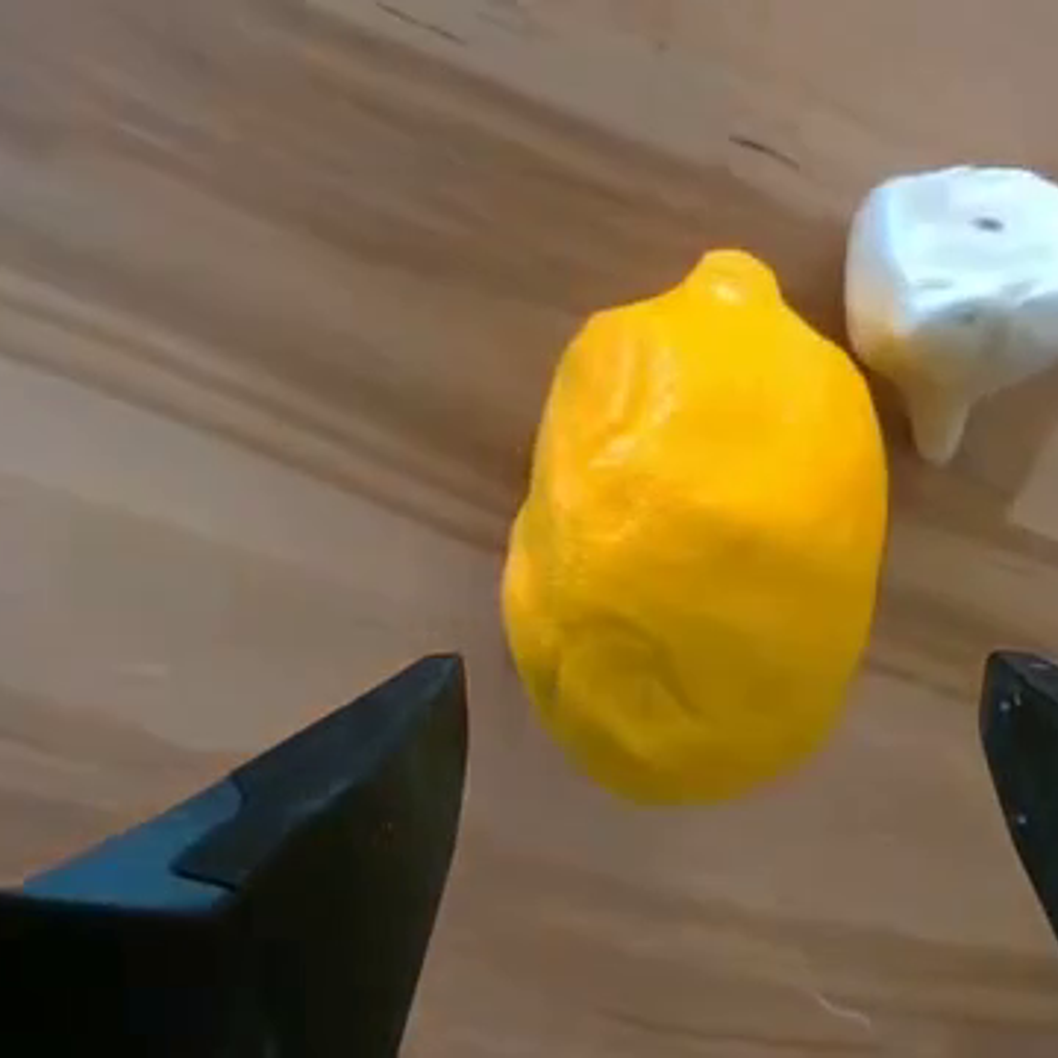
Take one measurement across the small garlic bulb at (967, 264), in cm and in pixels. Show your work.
Actual size ≈ 3.2 cm
Edges: (894, 177), (1053, 366)
Size in pixels = √((1053 - 894)² + (366 - 177)²) = 247 px
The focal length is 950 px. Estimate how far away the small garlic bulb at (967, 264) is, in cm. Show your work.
Distance = focal length × actual size / size in pixels = 950 × 3.2 / 247 = 12.3 cm
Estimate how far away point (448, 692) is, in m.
0.09
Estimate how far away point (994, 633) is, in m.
0.16
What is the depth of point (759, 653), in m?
0.11
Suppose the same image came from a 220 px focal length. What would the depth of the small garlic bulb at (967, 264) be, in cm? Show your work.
Distance = focal length × actual size / size in pixels = 220 × 3.2 / 247 = 2.9 cm
